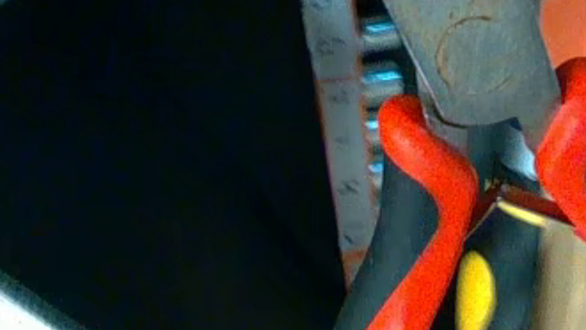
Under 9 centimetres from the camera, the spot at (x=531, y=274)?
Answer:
No
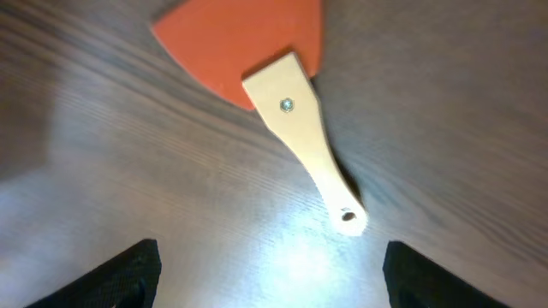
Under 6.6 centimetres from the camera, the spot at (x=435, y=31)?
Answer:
No
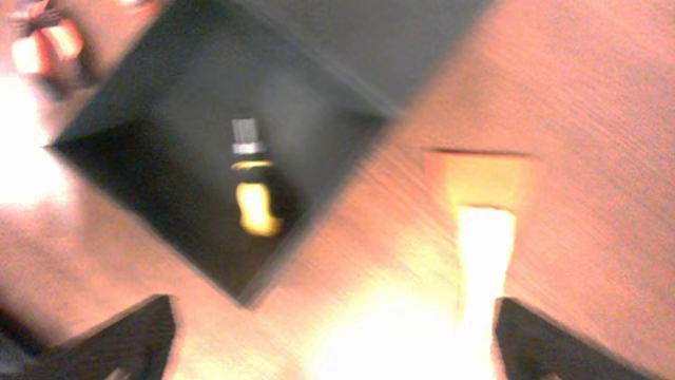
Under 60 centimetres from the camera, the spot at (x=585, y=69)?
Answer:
Yes
